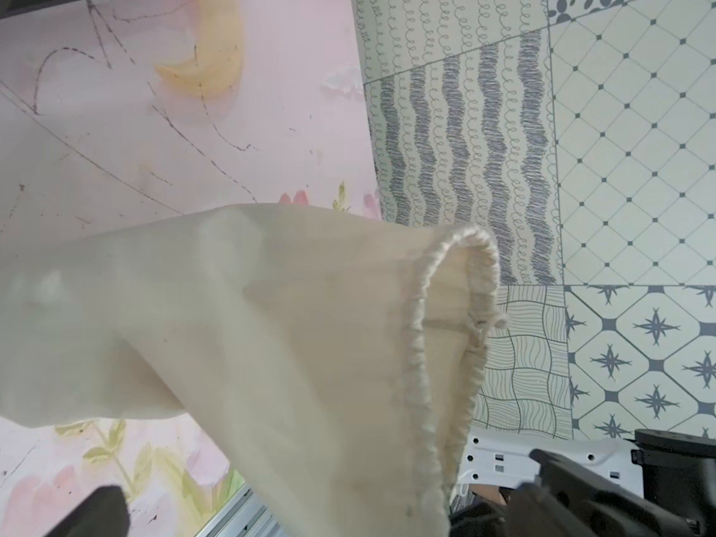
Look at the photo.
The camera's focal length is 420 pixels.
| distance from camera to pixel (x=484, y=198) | 73.1 cm |
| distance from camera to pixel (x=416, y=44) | 71.0 cm |
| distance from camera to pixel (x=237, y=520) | 43.2 cm |
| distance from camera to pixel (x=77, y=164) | 29.6 cm |
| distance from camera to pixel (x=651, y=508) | 15.8 cm |
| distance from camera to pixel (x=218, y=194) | 41.5 cm |
